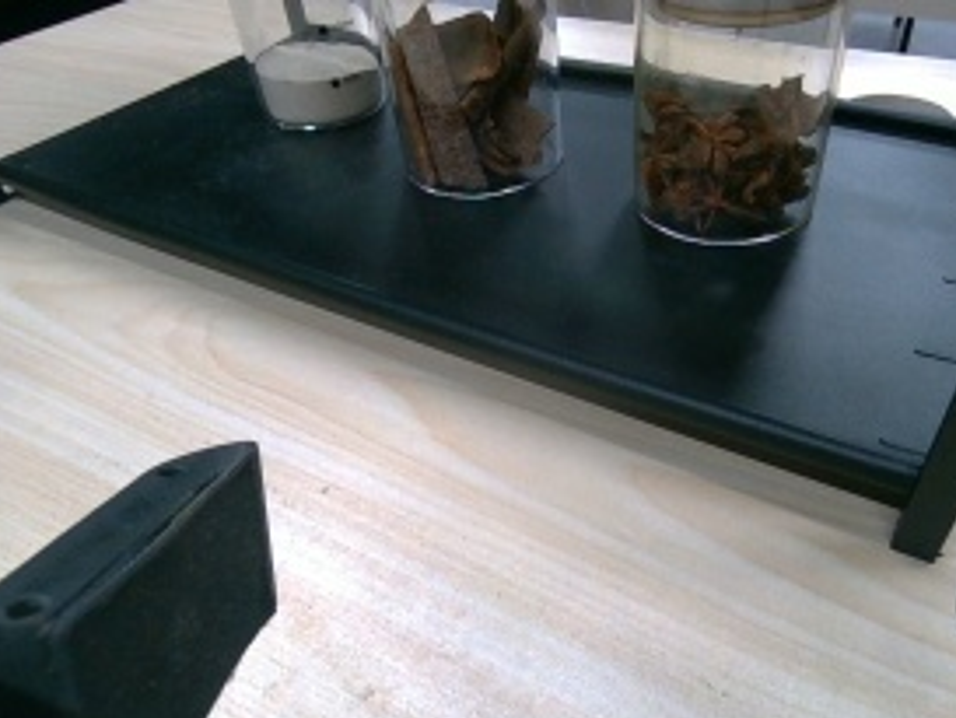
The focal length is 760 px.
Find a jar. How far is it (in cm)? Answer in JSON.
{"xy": [737, 57], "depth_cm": 21.6}
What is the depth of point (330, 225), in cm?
28.3
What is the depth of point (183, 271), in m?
0.284
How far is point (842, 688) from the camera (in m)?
0.155
